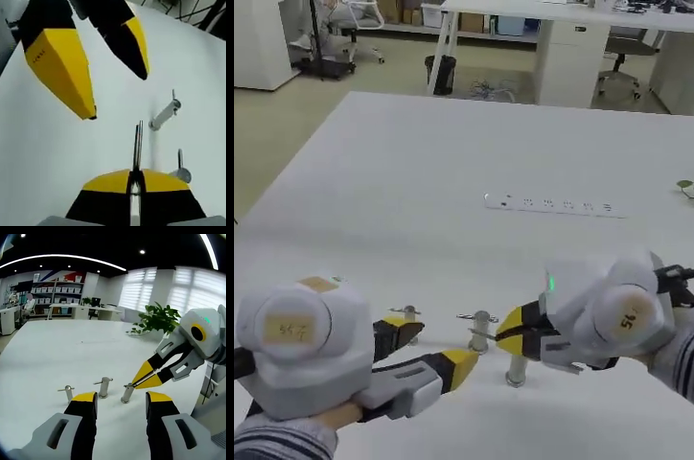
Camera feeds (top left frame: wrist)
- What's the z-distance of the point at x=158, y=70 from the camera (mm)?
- The depth is 347 mm.
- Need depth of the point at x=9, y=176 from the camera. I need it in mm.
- Estimated at 192 mm.
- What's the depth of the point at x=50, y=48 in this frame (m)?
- Maybe 0.082 m.
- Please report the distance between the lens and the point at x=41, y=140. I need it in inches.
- It's about 8.8 in away.
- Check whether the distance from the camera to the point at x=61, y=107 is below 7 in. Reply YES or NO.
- NO
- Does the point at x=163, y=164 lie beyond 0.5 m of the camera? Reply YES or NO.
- NO
